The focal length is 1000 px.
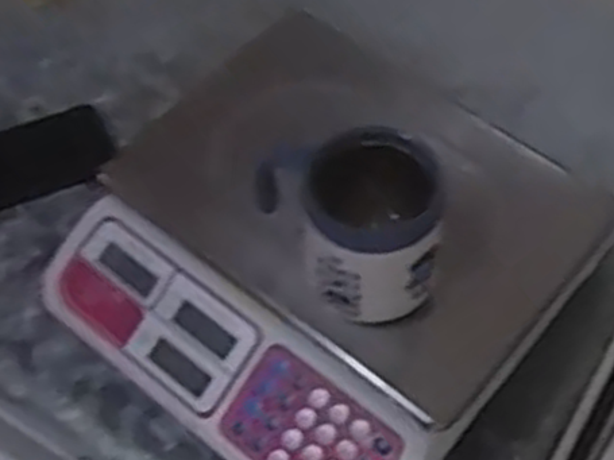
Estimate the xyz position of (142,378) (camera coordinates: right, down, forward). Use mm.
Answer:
(-123, 111, 760)

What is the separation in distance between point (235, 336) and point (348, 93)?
21.3 centimetres

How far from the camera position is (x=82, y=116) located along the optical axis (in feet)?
3.198

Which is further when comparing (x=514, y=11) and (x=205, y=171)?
(x=514, y=11)

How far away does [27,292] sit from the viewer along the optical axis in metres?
0.852

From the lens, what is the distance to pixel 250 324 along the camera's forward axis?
0.735m

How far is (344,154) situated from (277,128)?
134mm

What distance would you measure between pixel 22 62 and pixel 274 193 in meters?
0.523

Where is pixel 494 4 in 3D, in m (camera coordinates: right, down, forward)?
(0.196, -0.236, 1.038)

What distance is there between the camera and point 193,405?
28.94 inches

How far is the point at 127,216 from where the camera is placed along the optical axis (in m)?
0.785

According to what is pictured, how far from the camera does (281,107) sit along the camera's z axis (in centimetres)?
78.2

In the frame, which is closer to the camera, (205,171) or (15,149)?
(205,171)

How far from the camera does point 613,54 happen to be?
986 millimetres

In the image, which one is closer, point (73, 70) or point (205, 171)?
point (205, 171)

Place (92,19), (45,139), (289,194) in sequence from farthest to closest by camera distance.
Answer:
1. (92,19)
2. (45,139)
3. (289,194)

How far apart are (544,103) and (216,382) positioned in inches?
18.20

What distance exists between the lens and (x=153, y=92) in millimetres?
975

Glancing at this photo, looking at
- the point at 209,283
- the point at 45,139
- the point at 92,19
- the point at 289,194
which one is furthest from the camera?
the point at 92,19

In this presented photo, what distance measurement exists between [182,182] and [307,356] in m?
0.180

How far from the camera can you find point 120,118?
96.9cm

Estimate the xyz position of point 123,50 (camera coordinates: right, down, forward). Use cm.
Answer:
(-19.1, -18.7, 105.2)

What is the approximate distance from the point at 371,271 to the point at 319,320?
117 millimetres
